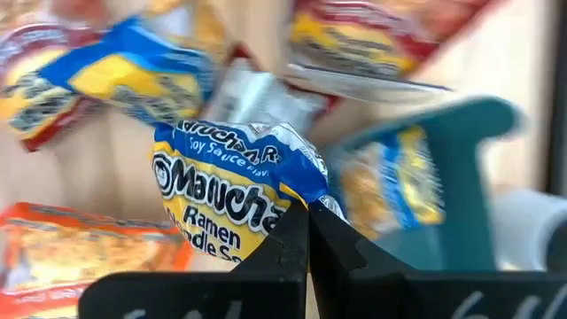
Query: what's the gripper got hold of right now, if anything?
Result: The black gripper fingers are pinching a blue, white and yellow Maruchan soy sauce flavor packet.
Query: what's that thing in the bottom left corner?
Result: An orange packet with a clear window
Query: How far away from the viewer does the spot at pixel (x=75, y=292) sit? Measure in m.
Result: 0.206
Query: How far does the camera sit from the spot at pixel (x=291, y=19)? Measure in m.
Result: 0.290
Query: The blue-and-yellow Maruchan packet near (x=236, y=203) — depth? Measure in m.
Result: 0.118
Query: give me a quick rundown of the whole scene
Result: A wrist camera view looks down on a light wood-look surface scattered with colorful food packets, most of them out of focus. A black gripper comes in from the bottom edge with a seasoning packet at its fingertips. On the right there's a teal container with a packet in it and a blurry white object beside it.
